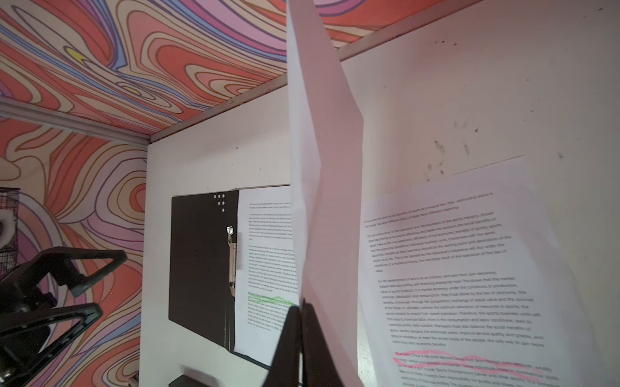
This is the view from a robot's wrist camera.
1. How far from the camera would you say the point at (x=88, y=50) is, in cm?
38.5 cm
2. Which is the more distant of the point at (x=413, y=242) and the point at (x=99, y=41)?
the point at (x=99, y=41)
3. Depth estimate for the point at (x=162, y=76), please. Give it in cm.
45.0 cm
4. Tell me how far into the scene the point at (x=299, y=342) sits, measured from the camera. Give it in cm.
7.2 cm
5. In this picture, how far from the camera is the point at (x=45, y=318), in cm?
19.1 cm
6. Report the depth value at the point at (x=208, y=78). Give it in cm.
45.7 cm
